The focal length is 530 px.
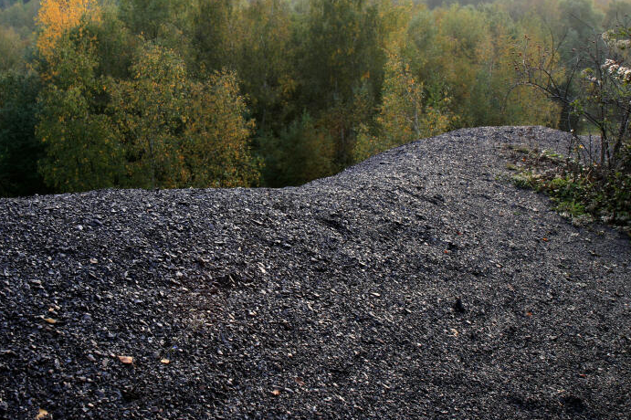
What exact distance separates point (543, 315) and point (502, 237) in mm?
2319

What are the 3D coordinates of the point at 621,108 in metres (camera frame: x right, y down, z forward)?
(6.62, -2.23, 11.66)

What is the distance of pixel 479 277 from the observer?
28.4 ft

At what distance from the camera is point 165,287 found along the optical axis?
6.40 meters

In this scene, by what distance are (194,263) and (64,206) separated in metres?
2.27

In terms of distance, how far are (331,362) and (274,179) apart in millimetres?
24868

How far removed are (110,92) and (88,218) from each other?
16.8 meters

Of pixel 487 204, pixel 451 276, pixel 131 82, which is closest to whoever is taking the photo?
pixel 451 276

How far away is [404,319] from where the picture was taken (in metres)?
7.21

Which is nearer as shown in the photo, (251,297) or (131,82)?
(251,297)

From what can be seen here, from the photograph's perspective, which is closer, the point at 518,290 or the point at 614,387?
the point at 614,387

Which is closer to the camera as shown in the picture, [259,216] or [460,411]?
[460,411]

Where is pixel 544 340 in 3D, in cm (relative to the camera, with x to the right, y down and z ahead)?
(309, 174, 741)

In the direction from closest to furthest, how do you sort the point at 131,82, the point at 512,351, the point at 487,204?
the point at 512,351 < the point at 487,204 < the point at 131,82

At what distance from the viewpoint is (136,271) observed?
6.51 metres

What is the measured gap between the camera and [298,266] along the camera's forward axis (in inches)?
301

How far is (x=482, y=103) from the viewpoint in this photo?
34.0 metres

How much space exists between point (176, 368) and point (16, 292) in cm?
199

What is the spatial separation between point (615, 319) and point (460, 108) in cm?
2687

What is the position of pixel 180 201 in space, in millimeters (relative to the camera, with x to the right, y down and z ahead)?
(-2199, -146, 8433)

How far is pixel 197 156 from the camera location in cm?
2248

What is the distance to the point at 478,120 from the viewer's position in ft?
111

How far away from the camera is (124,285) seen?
6.23 meters
